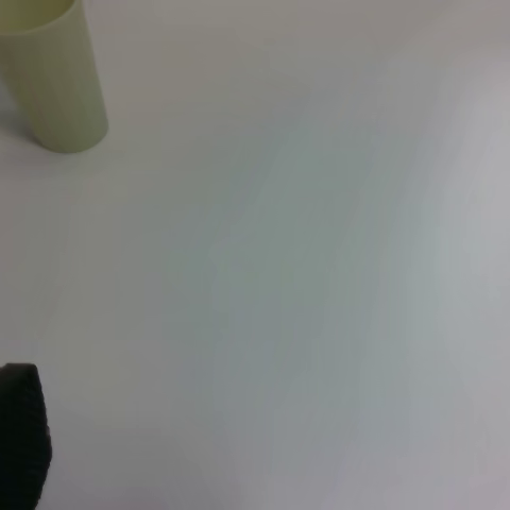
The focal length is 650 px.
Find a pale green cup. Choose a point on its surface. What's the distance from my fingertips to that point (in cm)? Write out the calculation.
Where the fingertips would meet: at (313, 416), depth: about 12.0 cm
Pale green cup: at (44, 74), depth: about 35.7 cm
Ahead = object depth - fingertip depth = 35.7 - 12.0 = 23.7 cm
Right of the fingertips: about -14.2 cm
Down from the fingertips: about -12.9 cm
Straight-line distance = sqrt(ahead^2 + right^2 + down^2) = sqrt(23.7^2 + (-14.2)^2 + (-12.9)^2) = 30.5 cm
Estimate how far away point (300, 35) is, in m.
0.524
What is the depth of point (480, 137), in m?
0.464
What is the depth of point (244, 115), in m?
0.461
